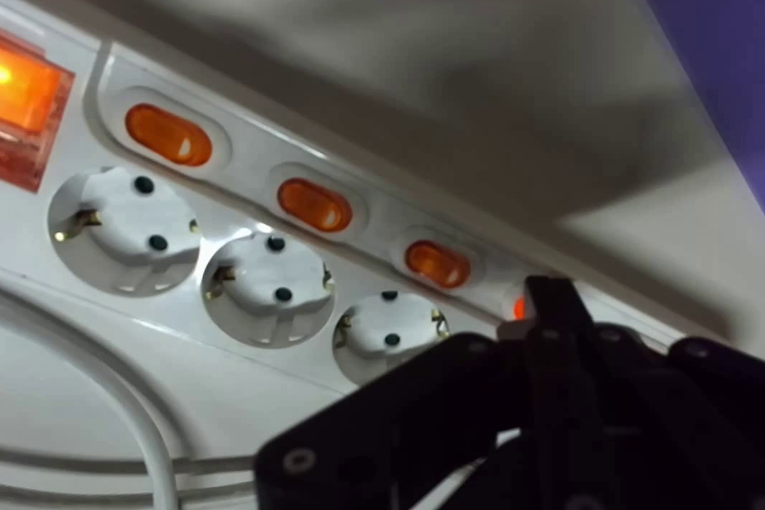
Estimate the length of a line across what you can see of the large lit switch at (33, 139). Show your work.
True size ≈ 3.6 cm
Edge pixels: (33, 51), (33, 191)
Size in the image = 191 − 51 = 140 px
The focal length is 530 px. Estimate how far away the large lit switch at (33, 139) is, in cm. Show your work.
Depth = focal length × true size / size in the image = 530 × 3.6 / 140 = 13.6 cm
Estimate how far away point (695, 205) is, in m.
0.213
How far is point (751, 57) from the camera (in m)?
0.192
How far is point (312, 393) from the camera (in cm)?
22.3
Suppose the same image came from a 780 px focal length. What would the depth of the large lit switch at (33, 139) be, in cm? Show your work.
Depth = focal length × true size / size in the image = 780 × 3.6 / 140 = 20.1 cm
